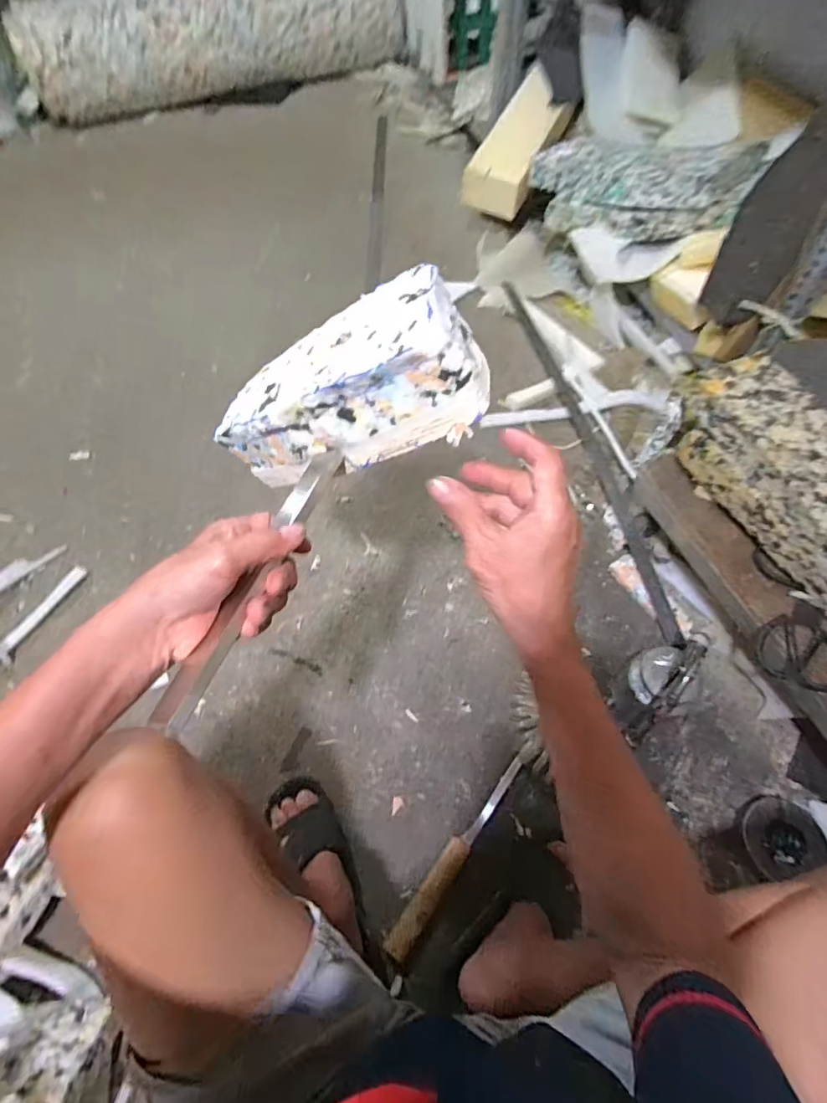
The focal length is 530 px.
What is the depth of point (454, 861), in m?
0.73
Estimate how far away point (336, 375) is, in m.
0.39
